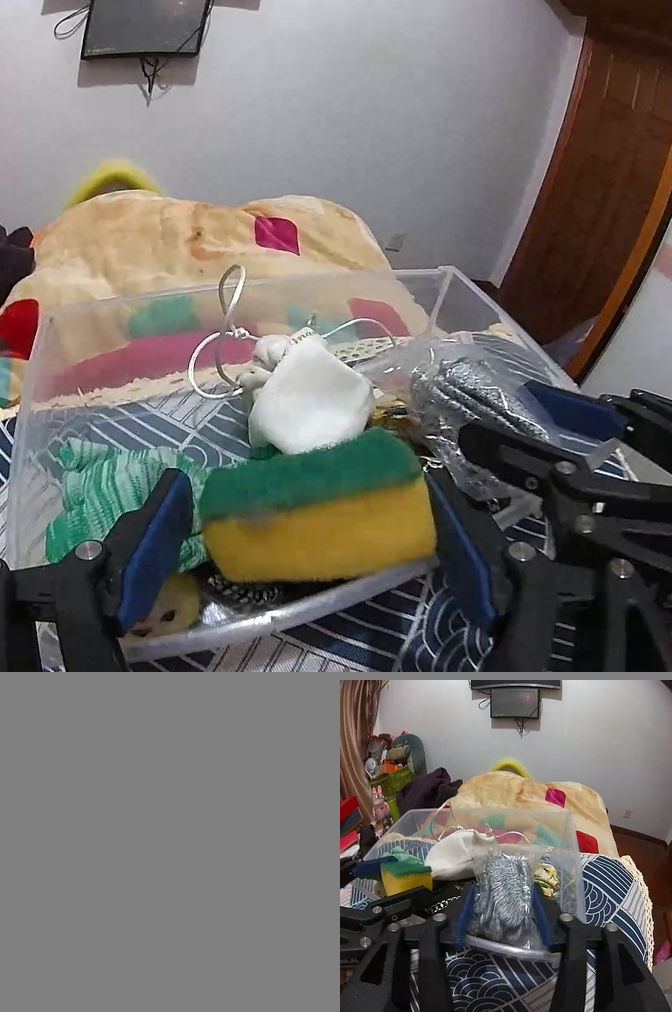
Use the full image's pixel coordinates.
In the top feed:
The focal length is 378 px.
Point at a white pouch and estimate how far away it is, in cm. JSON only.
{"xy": [313, 405], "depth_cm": 15.2}
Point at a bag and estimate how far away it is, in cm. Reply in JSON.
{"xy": [478, 387], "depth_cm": 15.5}
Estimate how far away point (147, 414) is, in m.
0.211
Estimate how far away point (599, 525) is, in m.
0.071
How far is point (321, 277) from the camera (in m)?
0.211
